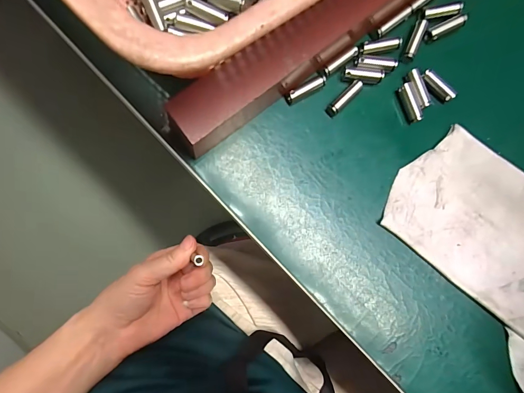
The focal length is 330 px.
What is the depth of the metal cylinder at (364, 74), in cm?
20.4
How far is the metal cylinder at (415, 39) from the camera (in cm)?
20.3
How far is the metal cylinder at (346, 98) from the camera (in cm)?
20.5
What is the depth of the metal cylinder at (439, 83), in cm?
20.3
